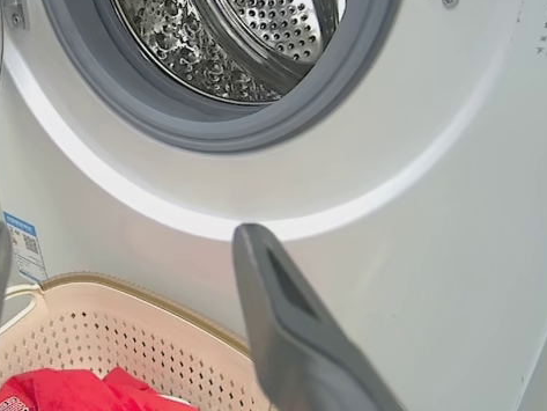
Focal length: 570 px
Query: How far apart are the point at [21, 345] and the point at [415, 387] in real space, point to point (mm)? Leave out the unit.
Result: 376
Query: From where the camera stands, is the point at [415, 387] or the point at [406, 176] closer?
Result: point at [406, 176]
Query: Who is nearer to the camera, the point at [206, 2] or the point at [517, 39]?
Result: point at [517, 39]
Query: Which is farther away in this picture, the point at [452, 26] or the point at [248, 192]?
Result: point at [248, 192]
